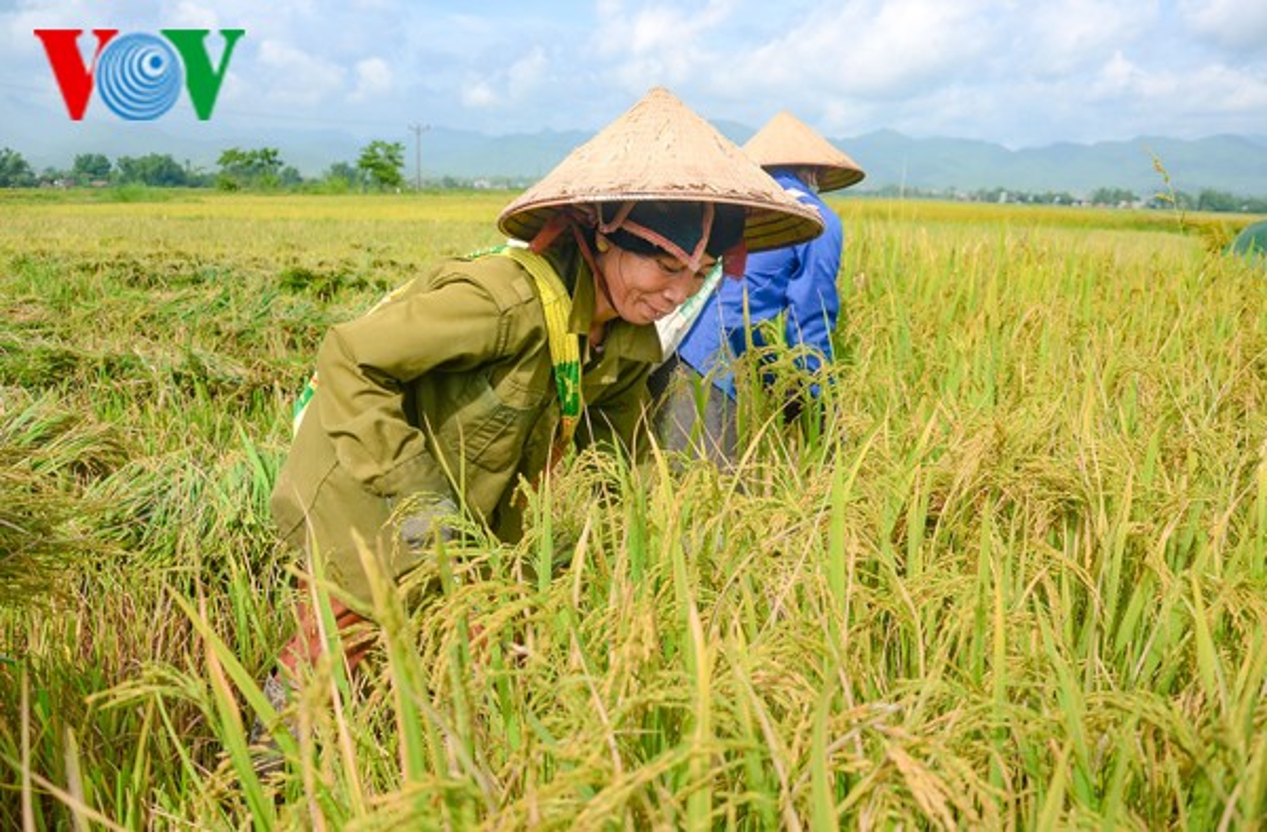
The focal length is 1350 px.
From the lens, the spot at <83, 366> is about 3.3 m away.
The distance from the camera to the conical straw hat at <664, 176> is 1.8 m.
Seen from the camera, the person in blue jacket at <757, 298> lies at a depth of 3.0 m.
